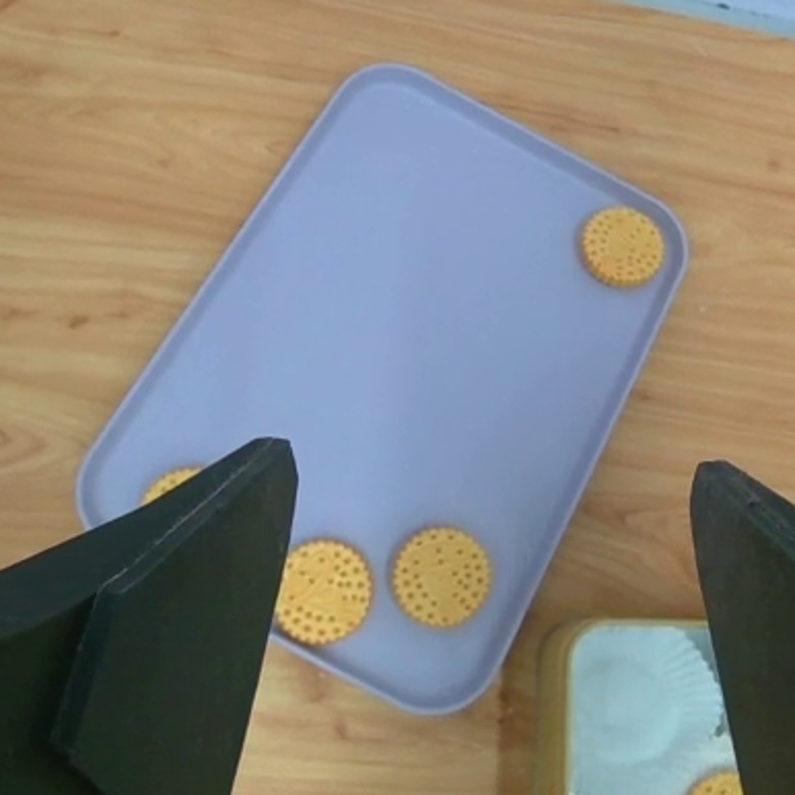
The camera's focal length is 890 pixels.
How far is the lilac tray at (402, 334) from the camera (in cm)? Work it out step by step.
True size ≈ 26.2 cm
Edges: (304, 541), (528, 130)
Size in pixels = √((528 - 304)² + (541 - 130)²) = 468 px
Distance from the camera = focal length × true size / size in pixels = 890 × 26.2 / 468 = 49.8 cm
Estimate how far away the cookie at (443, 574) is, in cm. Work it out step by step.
True size ≈ 4.7 cm
Edges: (406, 612), (476, 542)
Size in pixels = √((476 - 406)² + (612 - 542)²) = 99 px
Distance from the camera = focal length × true size / size in pixels = 890 × 4.7 / 99 = 42.3 cm
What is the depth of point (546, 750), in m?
0.41
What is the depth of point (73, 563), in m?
0.09
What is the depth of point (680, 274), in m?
0.51
